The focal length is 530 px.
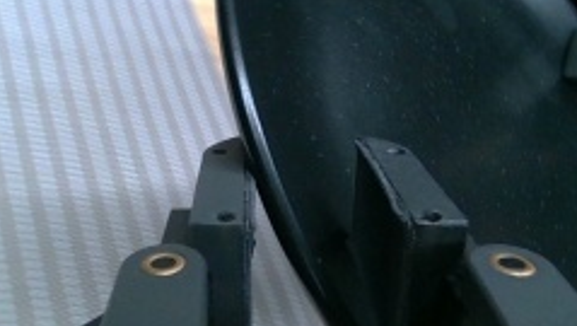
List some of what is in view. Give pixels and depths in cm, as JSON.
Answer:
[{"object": "plate", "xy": [471, 105], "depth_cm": 19.1}]

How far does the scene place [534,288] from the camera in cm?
6.7

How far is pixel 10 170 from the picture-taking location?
0.705 ft

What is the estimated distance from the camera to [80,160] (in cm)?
23.5

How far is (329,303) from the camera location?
0.091 meters

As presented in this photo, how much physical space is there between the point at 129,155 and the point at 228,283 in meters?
0.188

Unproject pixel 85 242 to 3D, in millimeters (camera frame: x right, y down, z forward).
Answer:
(-86, 34, 218)

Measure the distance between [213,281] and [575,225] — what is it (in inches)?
6.38

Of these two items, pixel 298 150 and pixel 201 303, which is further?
pixel 298 150

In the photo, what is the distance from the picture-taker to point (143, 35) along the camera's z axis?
0.969ft

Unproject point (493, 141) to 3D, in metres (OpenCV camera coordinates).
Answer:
(0.072, -0.008, 0.189)

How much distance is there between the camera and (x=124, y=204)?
9.32 inches

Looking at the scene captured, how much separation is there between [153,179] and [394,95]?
5.19 inches

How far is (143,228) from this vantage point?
236 mm

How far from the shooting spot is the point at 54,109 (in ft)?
0.788

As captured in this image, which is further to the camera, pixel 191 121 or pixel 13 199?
pixel 191 121

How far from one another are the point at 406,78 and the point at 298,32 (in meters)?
0.048

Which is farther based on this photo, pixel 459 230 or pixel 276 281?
pixel 276 281
